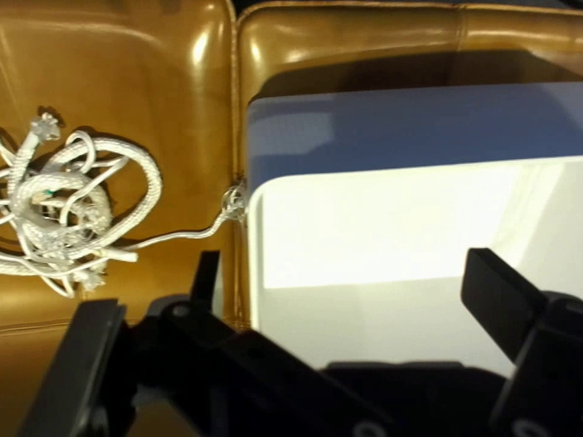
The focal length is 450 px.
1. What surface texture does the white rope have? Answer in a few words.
A braided texture
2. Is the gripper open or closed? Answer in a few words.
It is open
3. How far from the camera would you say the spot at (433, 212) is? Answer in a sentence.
From the viewpoint of this photo, the spot at (433, 212) is 53.7 cm away.
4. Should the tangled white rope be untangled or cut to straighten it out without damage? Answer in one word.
Untangled
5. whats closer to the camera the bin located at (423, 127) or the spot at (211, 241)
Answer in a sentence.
Measured from the camera, the closer of the bin located at (423, 127) and the spot at (211, 241) is the bin located at (423, 127).
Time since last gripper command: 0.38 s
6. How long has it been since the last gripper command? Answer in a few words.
0.38 s
